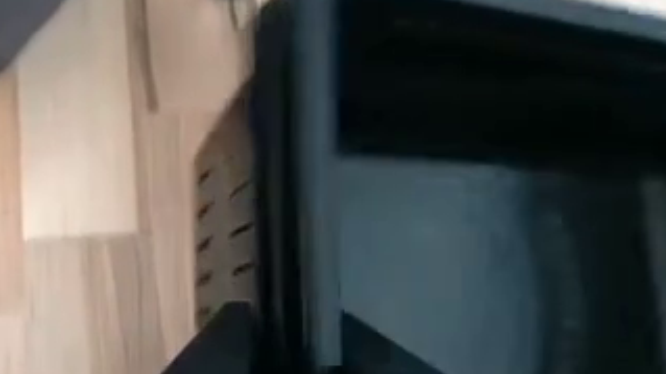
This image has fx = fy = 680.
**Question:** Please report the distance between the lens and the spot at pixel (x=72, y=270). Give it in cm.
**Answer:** 23

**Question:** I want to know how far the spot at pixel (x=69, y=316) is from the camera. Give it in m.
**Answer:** 0.22

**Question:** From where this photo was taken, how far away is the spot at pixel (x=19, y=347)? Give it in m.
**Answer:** 0.21

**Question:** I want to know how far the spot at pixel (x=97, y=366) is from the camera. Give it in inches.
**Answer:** 9

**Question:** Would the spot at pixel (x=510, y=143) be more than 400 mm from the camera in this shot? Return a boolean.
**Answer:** false

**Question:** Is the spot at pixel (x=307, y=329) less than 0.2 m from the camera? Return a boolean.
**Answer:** true

